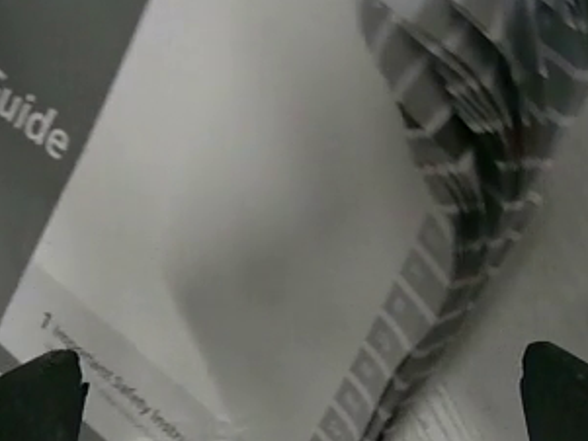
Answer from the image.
I'm wondering how far point (x=499, y=157) is from point (x=510, y=266).
(a) 2 centimeters
(b) 5 centimeters
b
I'm wondering how far point (x=389, y=332) is from point (x=415, y=79).
(a) 8 centimeters
(b) 12 centimeters
(c) 5 centimeters
c
I'm wondering how far point (x=573, y=227) is from point (x=579, y=80).
(a) 3 centimeters
(b) 5 centimeters
b
Estimate the camera's range to point (x=110, y=4).
(a) 39 centimeters
(b) 18 centimeters
b
Which one is closer up, point (x=510, y=266) or point (x=579, y=80)?
(a) point (x=510, y=266)
(b) point (x=579, y=80)
b
How far from the camera would you say point (x=415, y=79) is?
(a) 3 centimeters
(b) 11 centimeters
(c) 6 centimeters
b
I'd like to know which is nearer the camera: point (x=499, y=157) or point (x=573, y=227).
(a) point (x=573, y=227)
(b) point (x=499, y=157)
b
how far away is point (x=389, y=332) from the camera in this shot
(a) 27 centimeters
(b) 51 centimeters
(c) 14 centimeters
c
